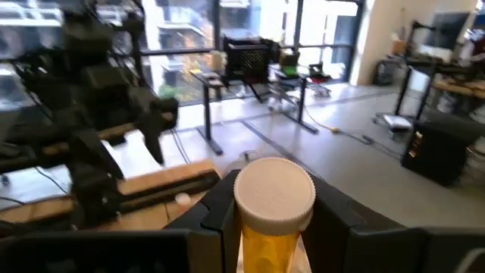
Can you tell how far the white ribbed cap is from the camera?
7.6 cm
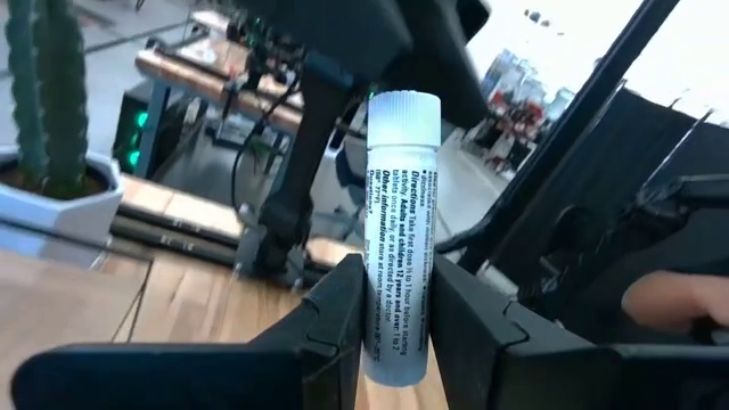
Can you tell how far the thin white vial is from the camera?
9.0 cm
